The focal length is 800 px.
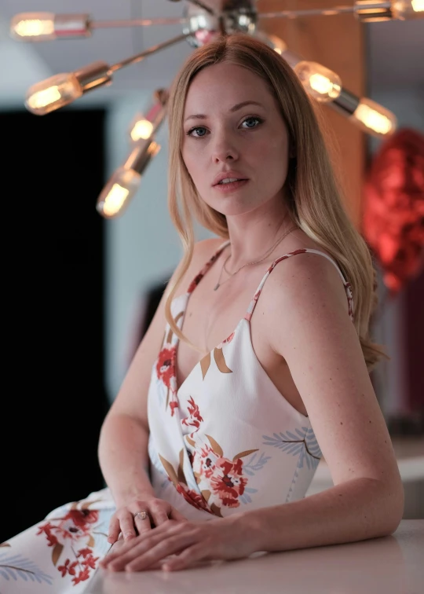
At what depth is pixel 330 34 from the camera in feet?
9.25

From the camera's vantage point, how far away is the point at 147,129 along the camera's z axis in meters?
1.72

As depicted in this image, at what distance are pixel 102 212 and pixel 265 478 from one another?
66cm

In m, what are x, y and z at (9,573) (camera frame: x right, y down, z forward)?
(-0.35, 0.48, 1.40)

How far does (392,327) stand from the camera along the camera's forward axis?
4.57 meters

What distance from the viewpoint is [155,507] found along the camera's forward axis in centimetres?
122

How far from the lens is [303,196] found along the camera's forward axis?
1441 millimetres

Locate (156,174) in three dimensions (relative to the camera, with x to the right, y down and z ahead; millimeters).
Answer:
(-309, -685, 4477)

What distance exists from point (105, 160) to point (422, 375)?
2325mm

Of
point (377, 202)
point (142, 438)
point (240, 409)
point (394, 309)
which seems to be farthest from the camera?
point (394, 309)

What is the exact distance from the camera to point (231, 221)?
5.12 feet

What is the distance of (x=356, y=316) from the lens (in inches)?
59.0

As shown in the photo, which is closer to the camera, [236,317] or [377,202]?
[236,317]

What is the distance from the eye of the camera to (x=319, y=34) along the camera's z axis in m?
2.81

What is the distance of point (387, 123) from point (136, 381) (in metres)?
0.77

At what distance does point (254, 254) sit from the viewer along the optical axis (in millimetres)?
1529

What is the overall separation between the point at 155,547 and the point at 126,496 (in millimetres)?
482

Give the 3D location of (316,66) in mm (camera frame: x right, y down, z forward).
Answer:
(194, -430, 1498)

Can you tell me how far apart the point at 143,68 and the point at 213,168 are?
2962 millimetres

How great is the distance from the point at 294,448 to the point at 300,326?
0.28 m

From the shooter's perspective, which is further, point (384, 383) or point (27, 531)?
point (384, 383)

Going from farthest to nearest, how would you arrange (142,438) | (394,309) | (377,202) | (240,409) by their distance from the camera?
(394,309), (377,202), (142,438), (240,409)
